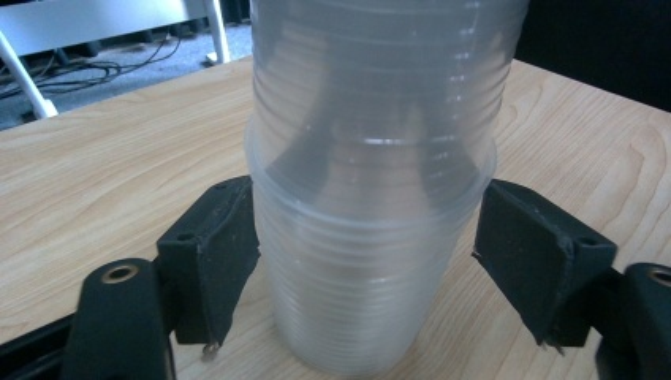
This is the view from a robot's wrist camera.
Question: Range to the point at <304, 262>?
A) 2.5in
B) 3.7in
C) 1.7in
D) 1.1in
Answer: B)

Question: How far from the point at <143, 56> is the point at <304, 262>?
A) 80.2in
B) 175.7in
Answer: A)

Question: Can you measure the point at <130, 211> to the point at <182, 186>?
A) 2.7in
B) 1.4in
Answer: B)

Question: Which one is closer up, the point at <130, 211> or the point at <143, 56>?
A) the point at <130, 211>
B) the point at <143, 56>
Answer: A)

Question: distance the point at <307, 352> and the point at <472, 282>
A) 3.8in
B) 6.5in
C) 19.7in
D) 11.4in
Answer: A)

